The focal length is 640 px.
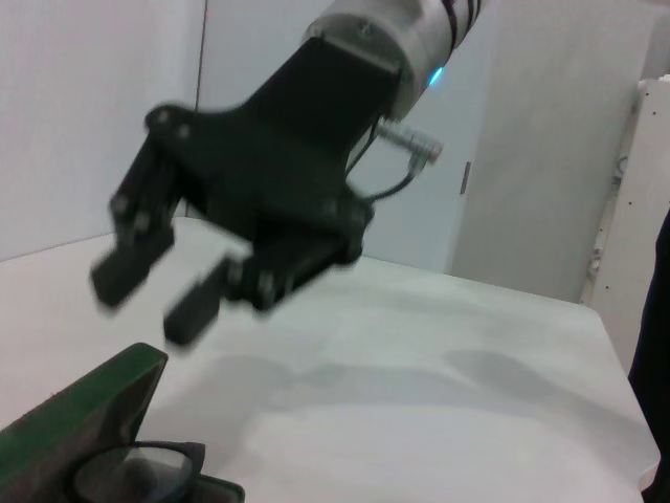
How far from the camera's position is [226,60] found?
85.5 cm

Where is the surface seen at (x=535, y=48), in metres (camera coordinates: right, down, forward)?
(0.573, -0.570, 1.781)

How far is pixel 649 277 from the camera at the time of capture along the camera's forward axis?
175.4 centimetres

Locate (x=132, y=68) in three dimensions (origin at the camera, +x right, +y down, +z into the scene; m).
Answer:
(-0.218, -0.207, 0.716)

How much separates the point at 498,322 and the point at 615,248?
1347mm

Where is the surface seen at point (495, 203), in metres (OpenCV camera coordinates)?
(0.497, -0.151, 1.903)

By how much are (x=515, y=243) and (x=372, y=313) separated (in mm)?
1403

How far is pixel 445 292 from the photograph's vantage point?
77.0 centimetres

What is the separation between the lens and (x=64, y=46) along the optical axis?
607mm

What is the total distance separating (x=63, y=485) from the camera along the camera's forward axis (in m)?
0.268

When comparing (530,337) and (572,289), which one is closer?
(530,337)

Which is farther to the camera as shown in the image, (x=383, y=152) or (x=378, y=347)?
(x=383, y=152)

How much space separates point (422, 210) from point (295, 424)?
0.493m

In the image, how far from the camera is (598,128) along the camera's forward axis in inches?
72.84

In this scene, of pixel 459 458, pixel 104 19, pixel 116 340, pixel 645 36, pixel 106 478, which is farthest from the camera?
pixel 645 36

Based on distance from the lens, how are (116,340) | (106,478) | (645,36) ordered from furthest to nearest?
(645,36), (116,340), (106,478)

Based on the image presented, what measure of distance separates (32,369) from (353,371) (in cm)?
22.9

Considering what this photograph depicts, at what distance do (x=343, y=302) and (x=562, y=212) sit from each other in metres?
1.442

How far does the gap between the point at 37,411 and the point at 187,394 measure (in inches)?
7.84

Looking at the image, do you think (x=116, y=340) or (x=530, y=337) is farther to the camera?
(x=530, y=337)

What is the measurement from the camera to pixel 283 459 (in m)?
0.370

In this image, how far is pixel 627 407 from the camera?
524mm

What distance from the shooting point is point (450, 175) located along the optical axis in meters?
0.834
